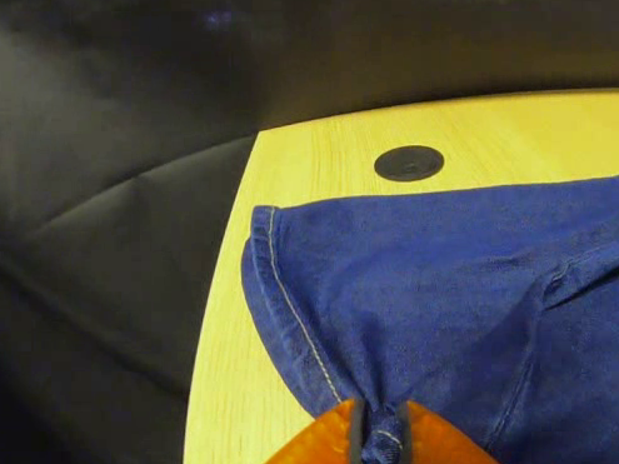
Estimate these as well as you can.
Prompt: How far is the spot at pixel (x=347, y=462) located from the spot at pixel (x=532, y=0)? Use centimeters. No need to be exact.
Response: 43 cm

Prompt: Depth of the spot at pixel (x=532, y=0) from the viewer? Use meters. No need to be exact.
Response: 0.28 m

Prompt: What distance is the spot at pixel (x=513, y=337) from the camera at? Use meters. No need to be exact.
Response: 0.14 m

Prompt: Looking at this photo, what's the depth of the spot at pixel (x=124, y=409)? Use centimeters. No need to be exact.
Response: 39 cm

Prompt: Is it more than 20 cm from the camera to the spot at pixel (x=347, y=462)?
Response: no

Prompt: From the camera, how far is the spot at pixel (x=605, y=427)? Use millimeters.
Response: 97 mm

